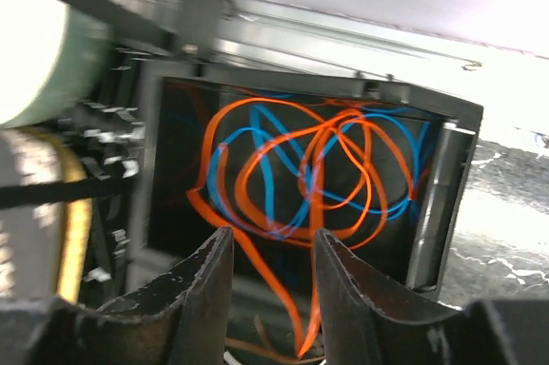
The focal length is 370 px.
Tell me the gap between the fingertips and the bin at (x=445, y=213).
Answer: 10.8 cm
